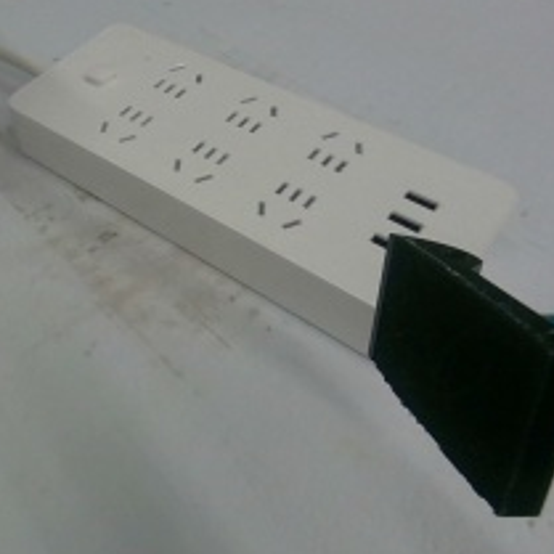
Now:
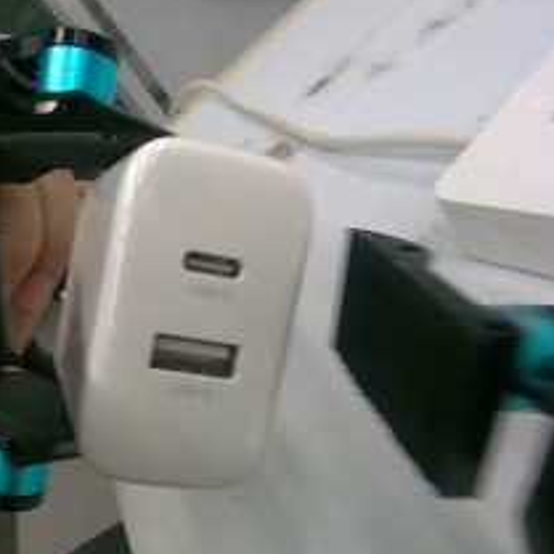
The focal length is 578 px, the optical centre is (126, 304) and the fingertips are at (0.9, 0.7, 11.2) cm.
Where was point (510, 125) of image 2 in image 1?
[62, 73]
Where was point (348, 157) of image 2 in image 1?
out of view
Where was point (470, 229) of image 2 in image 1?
[26, 135]
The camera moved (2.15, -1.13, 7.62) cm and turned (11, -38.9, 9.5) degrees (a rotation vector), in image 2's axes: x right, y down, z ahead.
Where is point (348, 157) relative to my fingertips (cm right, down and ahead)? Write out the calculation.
In image 1: out of view, so can't triangulate
Estimated depth ~ 29.6 cm
Right of the camera = (x - centre x) * depth / focal length = (348 - 126) * 29.6 / 578 = 11.4 cm
Down from the camera = (y - centre y) * depth / focal length = (157 - 304) * 29.6 / 578 = -7.5 cm
From the fingertips = (right, down, depth) - fingertips = (11.4, -7.5, 29.6) - (0.9, 0.7, 11.2) = (10.5, -8.2, 18.4) cm
Between the fingers? no
